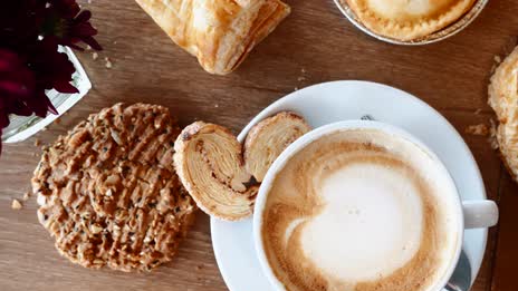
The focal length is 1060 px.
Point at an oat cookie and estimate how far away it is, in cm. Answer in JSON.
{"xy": [115, 191], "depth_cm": 60.3}
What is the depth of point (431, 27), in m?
0.59
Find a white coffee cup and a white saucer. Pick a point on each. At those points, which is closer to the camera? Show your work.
White coffee cup: at (461, 214), depth ≈ 52.4 cm
White saucer: at (242, 240), depth ≈ 57.9 cm
Comparison: 52.4 < 57.9
Closer: white coffee cup
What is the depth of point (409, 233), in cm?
53.7
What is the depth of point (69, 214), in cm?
60.7
